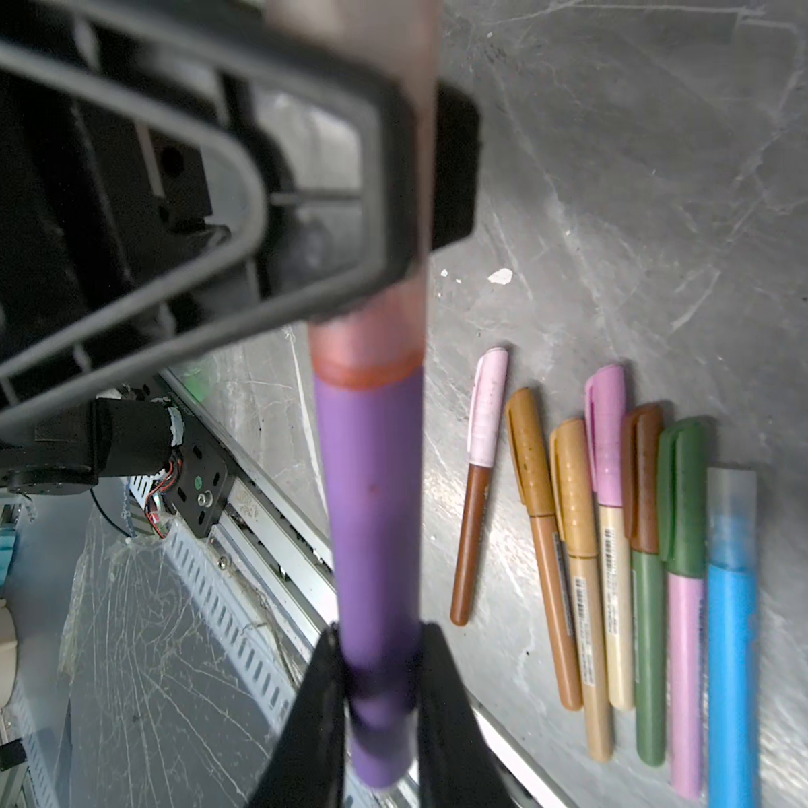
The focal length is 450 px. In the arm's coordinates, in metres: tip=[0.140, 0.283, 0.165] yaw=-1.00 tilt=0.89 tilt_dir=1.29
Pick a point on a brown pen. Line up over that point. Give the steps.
Brown pen: at (524, 416)
Where the gripper would land: (572, 549)
Offset right in the picture ≈ -0.018 m
Offset up in the picture ≈ 0.058 m
Picture right, in the arm's axes = (cos(yaw), sin(yaw)) = (cos(-1.00), sin(-1.00)) = (0.540, -0.841)
Picture up, in the arm's axes = (-sin(yaw), cos(yaw)) = (0.841, 0.540)
Move = offset right × picture right + offset up × picture up = -0.018 × (0.540, -0.841) + 0.058 × (0.841, 0.540) = (0.039, 0.046) m
Goal = tip + move = (0.140, 0.283) + (0.039, 0.046) = (0.179, 0.329) m
Distance to move = √(0.039² + 0.046²) = 0.060 m
Lined up before moving (within 0.02 m)? 0.060 ≥ 0.02, so no
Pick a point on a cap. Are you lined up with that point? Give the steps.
Cap: at (730, 483)
Where the gripper would land: (572, 549)
Offset right in the picture ≈ 0.060 m
Offset up in the picture ≈ 0.028 m
Picture right, in the arm's axes = (cos(yaw), sin(yaw)) = (cos(-1.00), sin(-1.00)) = (0.540, -0.841)
Picture up, in the arm's axes = (-sin(yaw), cos(yaw)) = (0.841, 0.540)
Move = offset right × picture right + offset up × picture up = 0.060 × (0.540, -0.841) + 0.028 × (0.841, 0.540) = (0.056, -0.035) m
Goal = tip + move = (0.140, 0.283) + (0.056, -0.035) = (0.196, 0.248) m
Distance to move = √(0.056² + (-0.035)²) = 0.066 m
Lined up (within 0.02 m)? 0.066 ≥ 0.02, so no
